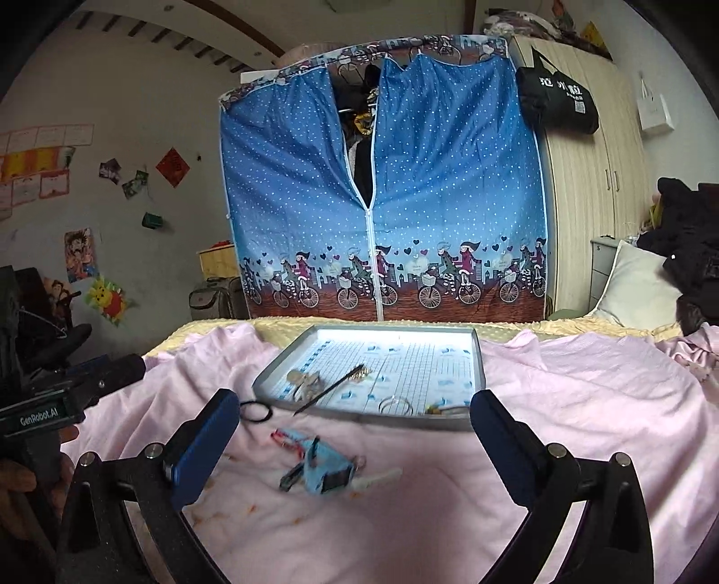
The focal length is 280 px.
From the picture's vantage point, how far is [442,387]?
0.408 metres

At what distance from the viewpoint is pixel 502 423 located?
3.08 inches

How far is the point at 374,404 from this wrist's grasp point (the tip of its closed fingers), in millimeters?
289

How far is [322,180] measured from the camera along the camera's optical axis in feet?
3.707

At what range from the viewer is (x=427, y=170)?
1.005 m

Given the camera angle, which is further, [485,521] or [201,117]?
[201,117]

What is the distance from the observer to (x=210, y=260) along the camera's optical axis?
1656mm

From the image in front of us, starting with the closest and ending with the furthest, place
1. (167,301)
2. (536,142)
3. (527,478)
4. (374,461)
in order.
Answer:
1. (527,478)
2. (374,461)
3. (536,142)
4. (167,301)

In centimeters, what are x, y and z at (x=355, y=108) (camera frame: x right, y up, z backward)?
(-0.1, 93.0, -100.1)

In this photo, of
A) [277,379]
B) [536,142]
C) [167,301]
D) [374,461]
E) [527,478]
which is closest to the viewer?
[527,478]

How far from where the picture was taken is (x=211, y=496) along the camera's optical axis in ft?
0.678

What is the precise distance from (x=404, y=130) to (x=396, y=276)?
2.093 ft

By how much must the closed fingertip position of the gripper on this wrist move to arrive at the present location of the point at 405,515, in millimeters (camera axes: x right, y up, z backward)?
(47, -157, -80)

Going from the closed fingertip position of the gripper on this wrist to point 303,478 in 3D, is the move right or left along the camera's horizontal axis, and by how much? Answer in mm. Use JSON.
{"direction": "left", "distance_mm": 60}

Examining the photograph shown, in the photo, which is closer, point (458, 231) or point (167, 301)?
point (458, 231)

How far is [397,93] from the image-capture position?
0.889m

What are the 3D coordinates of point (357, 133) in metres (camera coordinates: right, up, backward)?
(0.009, 0.825, -1.079)

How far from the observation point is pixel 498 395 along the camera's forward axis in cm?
35.7

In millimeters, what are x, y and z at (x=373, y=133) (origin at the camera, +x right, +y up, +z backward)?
(77, 761, -989)

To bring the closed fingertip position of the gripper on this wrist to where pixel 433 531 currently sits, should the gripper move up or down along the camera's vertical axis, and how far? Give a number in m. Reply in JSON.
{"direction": "down", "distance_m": 0.159}

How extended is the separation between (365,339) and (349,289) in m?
0.680

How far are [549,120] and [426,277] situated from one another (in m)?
0.910

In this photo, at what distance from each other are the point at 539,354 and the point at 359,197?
0.960m

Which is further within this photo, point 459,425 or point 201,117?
point 201,117

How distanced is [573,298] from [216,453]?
1446 mm

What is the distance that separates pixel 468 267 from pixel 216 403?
3.670 ft

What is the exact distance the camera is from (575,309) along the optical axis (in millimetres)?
1027
